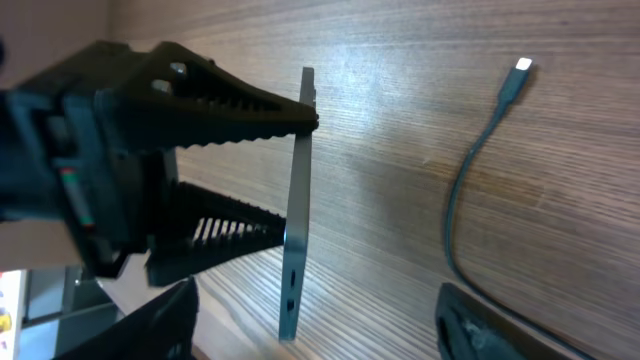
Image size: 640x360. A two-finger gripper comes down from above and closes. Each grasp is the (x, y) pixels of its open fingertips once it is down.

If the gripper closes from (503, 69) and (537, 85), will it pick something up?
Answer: Yes

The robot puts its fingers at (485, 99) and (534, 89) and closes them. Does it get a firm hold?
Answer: No

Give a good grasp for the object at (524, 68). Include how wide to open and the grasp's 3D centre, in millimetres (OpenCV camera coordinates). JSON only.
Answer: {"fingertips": [[489, 81], [537, 96]], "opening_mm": 35, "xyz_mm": [143, -66, 235]}

